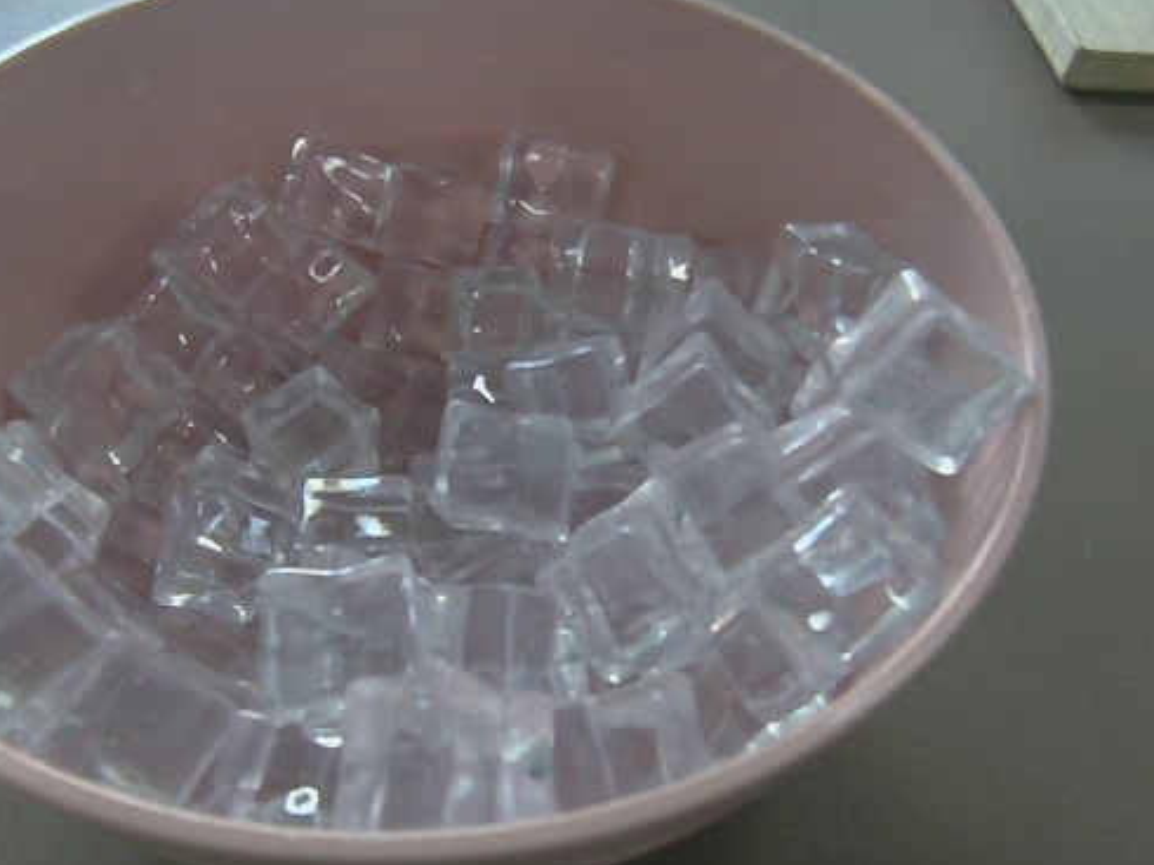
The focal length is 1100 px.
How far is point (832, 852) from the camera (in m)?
0.221
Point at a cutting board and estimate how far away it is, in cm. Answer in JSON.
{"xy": [1148, 5], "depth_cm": 40.2}
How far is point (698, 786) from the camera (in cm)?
12.9
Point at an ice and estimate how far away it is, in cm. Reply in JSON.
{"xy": [309, 430], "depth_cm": 23.2}
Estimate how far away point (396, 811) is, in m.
0.148
